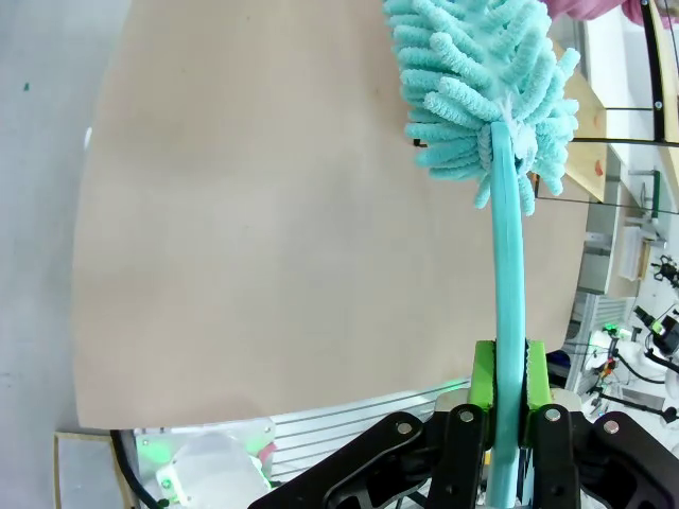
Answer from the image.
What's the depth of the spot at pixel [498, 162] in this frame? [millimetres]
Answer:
133 millimetres
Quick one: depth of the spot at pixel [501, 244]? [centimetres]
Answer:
13.0 centimetres
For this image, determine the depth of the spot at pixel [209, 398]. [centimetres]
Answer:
40.8 centimetres
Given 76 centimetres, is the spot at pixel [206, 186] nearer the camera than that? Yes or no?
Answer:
yes
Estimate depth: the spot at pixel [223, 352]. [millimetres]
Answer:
416 millimetres
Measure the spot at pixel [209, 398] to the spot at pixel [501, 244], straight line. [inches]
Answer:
15.1 inches
